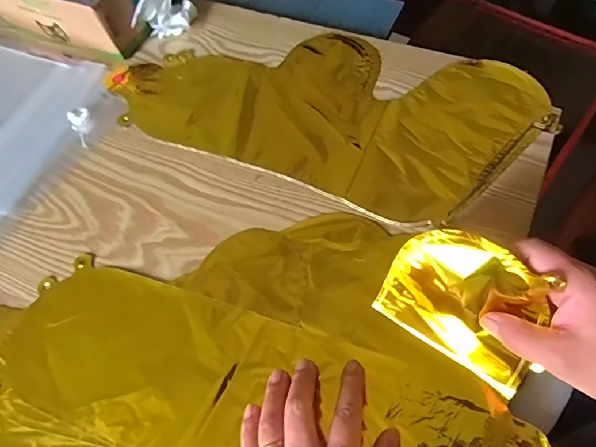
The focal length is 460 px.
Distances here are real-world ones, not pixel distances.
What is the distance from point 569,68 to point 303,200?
736 mm

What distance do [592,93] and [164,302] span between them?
0.894m

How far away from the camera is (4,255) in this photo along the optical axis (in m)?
0.456

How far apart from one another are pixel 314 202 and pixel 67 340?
0.232m

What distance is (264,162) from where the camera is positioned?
1.506 feet

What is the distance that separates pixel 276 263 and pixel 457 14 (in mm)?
805

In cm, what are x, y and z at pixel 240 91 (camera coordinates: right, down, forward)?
(-6.0, -14.2, 51.0)

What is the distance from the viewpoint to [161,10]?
1.841 feet

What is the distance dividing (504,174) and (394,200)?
10.4 cm

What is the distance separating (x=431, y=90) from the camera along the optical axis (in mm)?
463

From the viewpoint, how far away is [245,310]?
0.380 metres

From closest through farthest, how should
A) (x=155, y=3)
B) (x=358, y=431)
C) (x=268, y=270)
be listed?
(x=358, y=431)
(x=268, y=270)
(x=155, y=3)

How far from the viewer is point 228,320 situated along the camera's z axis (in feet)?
1.238

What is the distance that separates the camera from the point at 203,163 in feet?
1.543

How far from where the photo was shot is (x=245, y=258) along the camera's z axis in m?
0.406

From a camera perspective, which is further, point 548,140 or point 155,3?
point 155,3

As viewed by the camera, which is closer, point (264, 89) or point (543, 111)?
point (543, 111)

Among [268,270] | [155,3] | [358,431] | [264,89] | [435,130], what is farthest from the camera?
[155,3]

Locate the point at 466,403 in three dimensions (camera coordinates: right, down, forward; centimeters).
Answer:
(12.0, 12.8, 31.5)

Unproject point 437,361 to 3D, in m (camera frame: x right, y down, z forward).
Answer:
(0.103, 0.102, 0.329)

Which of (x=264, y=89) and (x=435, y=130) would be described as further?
(x=264, y=89)

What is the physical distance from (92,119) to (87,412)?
0.306 meters

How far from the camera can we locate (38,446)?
0.360 metres
